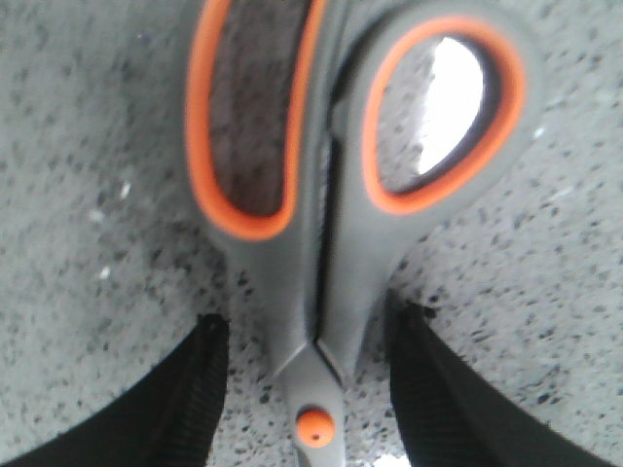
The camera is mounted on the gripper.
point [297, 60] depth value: 11 cm
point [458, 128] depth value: 11 cm
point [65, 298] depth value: 13 cm
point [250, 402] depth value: 13 cm
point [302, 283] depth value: 11 cm
